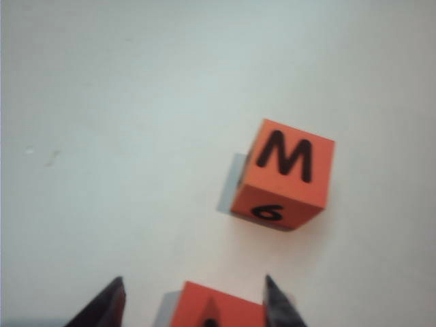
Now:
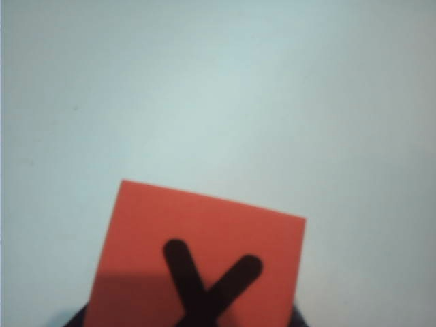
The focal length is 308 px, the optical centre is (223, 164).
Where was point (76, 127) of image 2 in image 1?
[128, 58]
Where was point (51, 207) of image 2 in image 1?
[109, 127]
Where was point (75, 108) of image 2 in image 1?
[126, 41]
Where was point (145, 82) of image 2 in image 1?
[192, 25]
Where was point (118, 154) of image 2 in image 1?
[171, 86]
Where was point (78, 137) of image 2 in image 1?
[130, 67]
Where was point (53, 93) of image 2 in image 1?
[103, 25]
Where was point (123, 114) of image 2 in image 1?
[173, 51]
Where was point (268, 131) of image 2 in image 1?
[311, 79]
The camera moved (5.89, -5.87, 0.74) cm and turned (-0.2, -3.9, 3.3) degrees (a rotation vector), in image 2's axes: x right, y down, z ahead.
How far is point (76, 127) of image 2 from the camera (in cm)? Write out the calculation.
In image 1: (128, 58)
Lens distortion: small
With the camera's turn undone = (128, 58) rotated by (0.2, 3.9, -3.3) degrees = (145, 64)
Parallax in x = 145 − 76 = 69 px
Pixels from centre = 145 − 223 = -78 px
Depth = (focal length × move right − pixels from centre × move ahead) / parallax = (308 × 5.89 − (-78) × 0.74) / 69 = (1814.12 − (-57.72)) / 69 = 1871.84 / 69 = 27.1 cm
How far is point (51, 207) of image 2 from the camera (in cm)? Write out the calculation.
In image 1: (109, 127)
Lens distortion: small
With the camera's turn undone = (109, 127) rotated by (0.2, 3.9, -3.3) degrees = (130, 133)
Parallax in x = 130 − 51 = 79 px
Pixels from centre = 130 − 223 = -93 px
Depth = (focal length × move right − pixels from centre × move ahead) / parallax = (308 × 5.89 − (-93) × 0.74) / 79 = (1814.12 − (-68.82)) / 79 = 1882.94 / 79 = 23.8 cm
